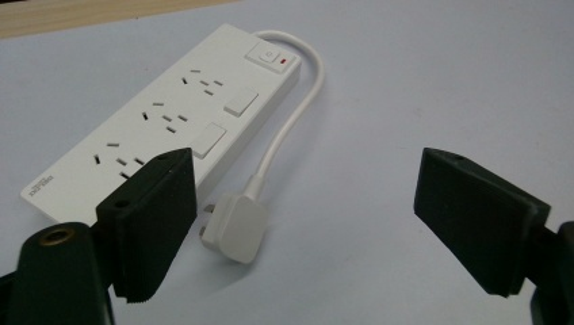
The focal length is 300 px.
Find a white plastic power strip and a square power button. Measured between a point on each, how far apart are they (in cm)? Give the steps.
White plastic power strip: at (202, 110), depth ~ 22.0 cm
Square power button: at (268, 56), depth ~ 25.7 cm
Gap across the image ~ 7.2 cm
Depth gap = 25.7 - 22.0 = 3.7 cm
Straight-line distance = sqrt(gap across the image**2 + depth gap**2) = sqrt(7.2**2 + 3.7**2) = 8.1 cm
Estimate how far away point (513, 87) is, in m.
0.315
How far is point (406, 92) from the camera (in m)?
0.292
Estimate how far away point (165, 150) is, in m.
0.199
